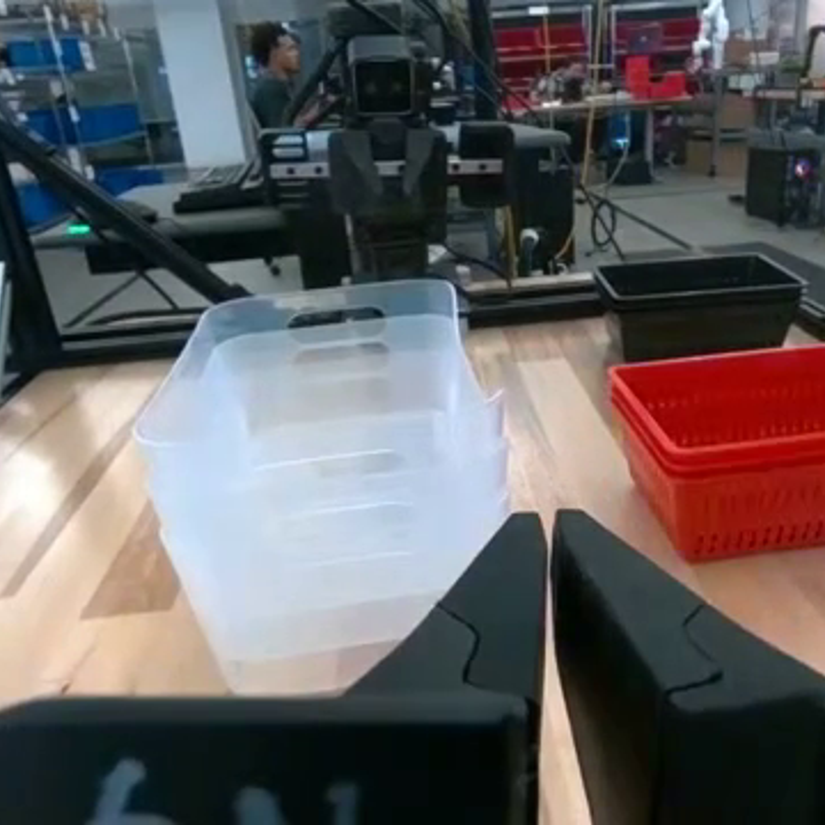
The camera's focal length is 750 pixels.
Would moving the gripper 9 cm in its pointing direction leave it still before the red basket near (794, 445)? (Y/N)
Y
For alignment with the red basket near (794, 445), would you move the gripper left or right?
right
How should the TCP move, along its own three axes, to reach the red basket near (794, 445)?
right 13.6 cm, down 7.4 cm, forward 21.4 cm
